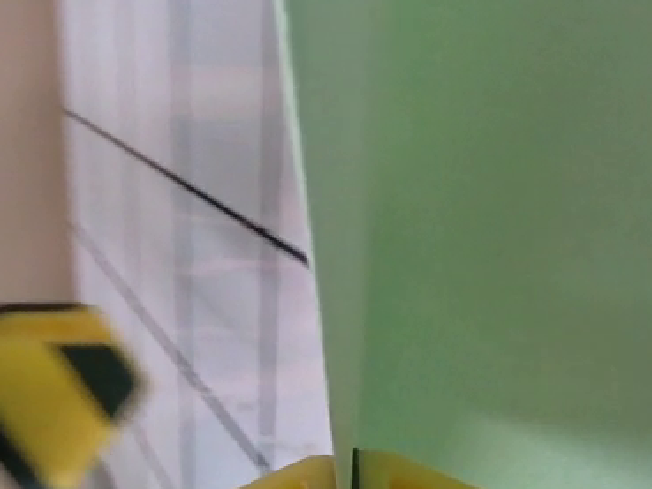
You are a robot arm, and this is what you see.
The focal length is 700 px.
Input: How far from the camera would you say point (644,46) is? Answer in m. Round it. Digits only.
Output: 0.12
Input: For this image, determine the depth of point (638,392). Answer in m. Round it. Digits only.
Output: 0.12
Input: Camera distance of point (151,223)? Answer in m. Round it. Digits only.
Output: 0.40
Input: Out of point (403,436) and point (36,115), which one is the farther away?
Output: point (36,115)
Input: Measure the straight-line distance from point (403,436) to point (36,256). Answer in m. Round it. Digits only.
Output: 0.58
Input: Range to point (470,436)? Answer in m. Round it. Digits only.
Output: 0.15
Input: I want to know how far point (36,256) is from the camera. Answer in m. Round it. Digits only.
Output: 0.66
